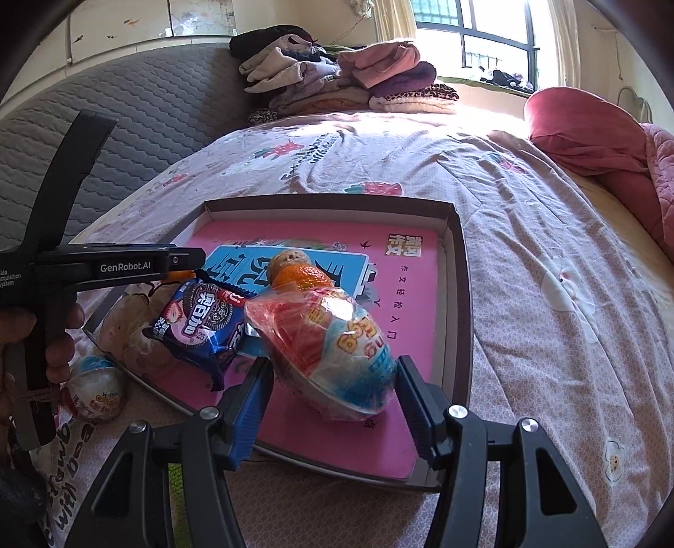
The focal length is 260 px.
The crinkly plastic snack bag at <328, 350> is at a depth of 10 cm.
The crinkly plastic snack bag at <328, 350> is roughly 5 cm across.
